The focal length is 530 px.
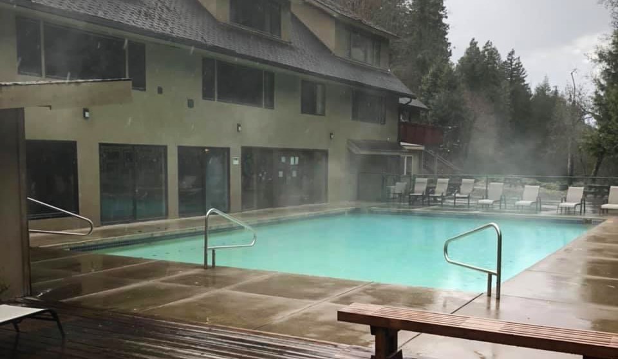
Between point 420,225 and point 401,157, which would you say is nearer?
point 420,225

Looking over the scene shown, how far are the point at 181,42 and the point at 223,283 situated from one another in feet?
27.7

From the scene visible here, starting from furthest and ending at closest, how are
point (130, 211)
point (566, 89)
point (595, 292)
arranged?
point (566, 89), point (130, 211), point (595, 292)

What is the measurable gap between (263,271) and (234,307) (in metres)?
2.08

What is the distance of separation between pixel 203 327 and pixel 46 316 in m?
1.61

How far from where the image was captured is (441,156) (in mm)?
35062

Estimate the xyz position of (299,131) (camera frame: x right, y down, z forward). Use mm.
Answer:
(-359, -1737, 19203)

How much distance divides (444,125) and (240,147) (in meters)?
22.0

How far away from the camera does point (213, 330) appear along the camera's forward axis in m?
4.63

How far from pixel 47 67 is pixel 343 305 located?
28.0 feet

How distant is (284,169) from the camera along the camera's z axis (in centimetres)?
1870

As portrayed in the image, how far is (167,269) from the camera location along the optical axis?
25.0 ft

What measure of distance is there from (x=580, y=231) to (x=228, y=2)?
12408mm

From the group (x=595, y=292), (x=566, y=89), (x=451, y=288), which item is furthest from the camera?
(x=566, y=89)

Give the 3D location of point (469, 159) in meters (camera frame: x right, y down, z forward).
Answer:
(11.67, -1.45, 38.78)

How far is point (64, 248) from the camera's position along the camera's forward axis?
9.73 meters

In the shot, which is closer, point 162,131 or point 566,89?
point 162,131

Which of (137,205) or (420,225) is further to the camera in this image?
(420,225)

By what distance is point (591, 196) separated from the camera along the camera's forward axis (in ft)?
65.1

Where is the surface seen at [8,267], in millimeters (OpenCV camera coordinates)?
(-3103, 903, 5504)

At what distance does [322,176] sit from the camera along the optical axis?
2067 cm

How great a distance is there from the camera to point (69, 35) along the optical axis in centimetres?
1139

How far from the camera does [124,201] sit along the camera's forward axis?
12.9 metres
